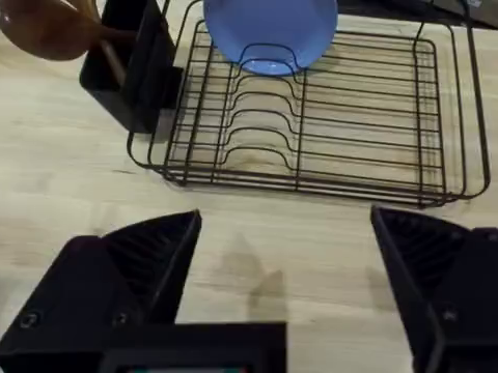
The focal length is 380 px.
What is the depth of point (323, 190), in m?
0.50
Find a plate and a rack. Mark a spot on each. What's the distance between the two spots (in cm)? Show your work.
Plate: at (272, 34), depth ≈ 53.2 cm
Rack: at (360, 128), depth ≈ 54.0 cm
Offset in the image plane ≈ 18.1 cm
Depth offset = 54.0 - 53.2 = 0.8 cm
Straight-line distance = √(offset in the image plane² + depth offset²) = √(18.1² + 0.8²) = 18.1 cm
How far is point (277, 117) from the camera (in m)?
0.55
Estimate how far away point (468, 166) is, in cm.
52.2
